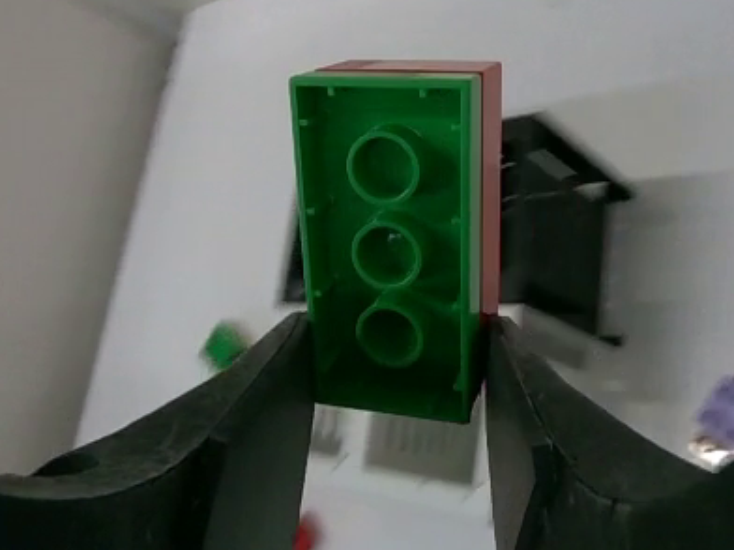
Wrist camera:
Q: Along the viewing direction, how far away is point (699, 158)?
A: ~45.7 centimetres.
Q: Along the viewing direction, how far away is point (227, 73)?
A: ~89.8 centimetres.
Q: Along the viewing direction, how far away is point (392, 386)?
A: ~13.9 centimetres.
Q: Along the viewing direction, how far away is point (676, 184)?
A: ~46.4 centimetres.
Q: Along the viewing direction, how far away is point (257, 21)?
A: ~88.7 centimetres.
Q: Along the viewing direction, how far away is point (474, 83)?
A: ~11.6 centimetres.
